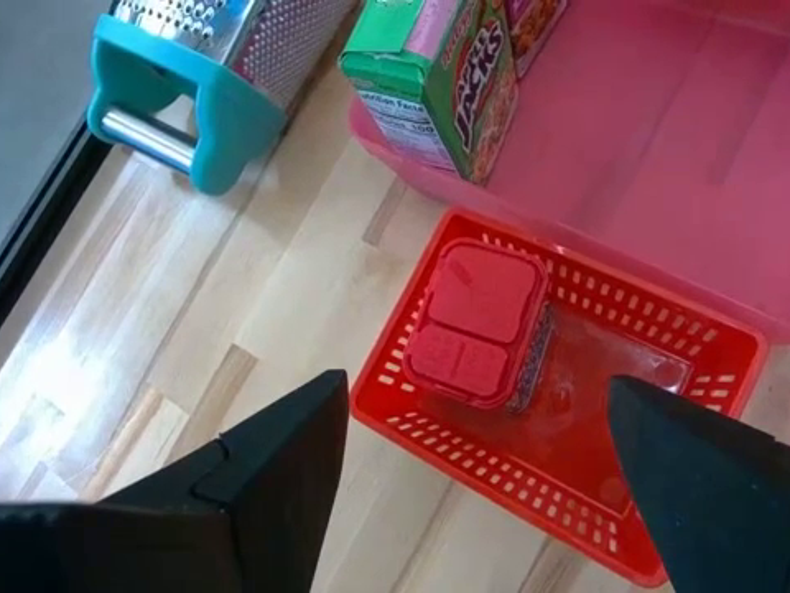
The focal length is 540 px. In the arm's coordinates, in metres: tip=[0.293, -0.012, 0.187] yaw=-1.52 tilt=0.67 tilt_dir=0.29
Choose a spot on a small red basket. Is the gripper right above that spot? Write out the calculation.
Small red basket: pixel (534, 458)
Going straight down, the gripper lands at: (515, 440)
Gap right in the image ≈ 0.010 m
Gap up in the image ≈ -0.009 m
Image right, in the arm's axes = (cos(yaw), sin(yaw)) = (cos(-1.52), sin(-1.52)) = (0.051, -0.999)
Image up, in the arm's axes = (-sin(yaw), cos(yaw)) = (0.999, 0.051)
Move = gap right · image right + gap up · image up = 0.010 · (0.051, -0.999) + (-0.009) · (0.999, 0.051) = (-0.008, -0.010) m
Goal = tip + move = (0.293, -0.012) + (-0.008, -0.010) = (0.285, -0.022) m
Distance to move = √((-0.008)² + (-0.010)²) = 0.013 m
Lined up (within 0.02 m)? 0.013 < 0.02, so yes
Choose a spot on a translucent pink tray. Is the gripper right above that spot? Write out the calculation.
Translucent pink tray: pixel (728, 155)
Going straight down, the gripper lands at: (515, 440)
Gap right in the image ≈ 0.124 m
Gap up in the image ≈ 0.149 m
Image right, in the arm's axes = (cos(yaw), sin(yaw)) = (cos(-1.52), sin(-1.52)) = (0.051, -0.999)
Image up, in the arm's axes = (-sin(yaw), cos(yaw)) = (0.999, 0.051)
Move = gap right · image right + gap up · image up = 0.124 · (0.051, -0.999) + 0.149 · (0.999, 0.051) = (0.155, -0.116) m
Goal = tip + move = (0.293, -0.012) + (0.155, -0.116) = (0.448, -0.128) m
Distance to move = √(0.155² + (-0.116)²) = 0.194 m
Lined up (within 0.02 m)? 0.194 ≥ 0.02, so no
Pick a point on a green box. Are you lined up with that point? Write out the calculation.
Green box: pixel (428, 60)
Going straight down, the gripper lands at: (515, 440)
Gap right in the image ≈ -0.022 m
Gap up in the image ≈ 0.136 m
Image right, in the arm's axes = (cos(yaw), sin(yaw)) = (cos(-1.52), sin(-1.52)) = (0.051, -0.999)
Image up, in the arm's axes = (-sin(yaw), cos(yaw)) = (0.999, 0.051)
Move = gap right · image right + gap up · image up = -0.022 · (0.051, -0.999) + 0.136 · (0.999, 0.051) = (0.135, 0.029) m
Goal = tip + move = (0.293, -0.012) + (0.135, 0.029) = (0.428, 0.017) m
Distance to move = √(0.135² + 0.029²) = 0.138 m
Lined up (within 0.02 m)? 0.138 ≥ 0.02, so no
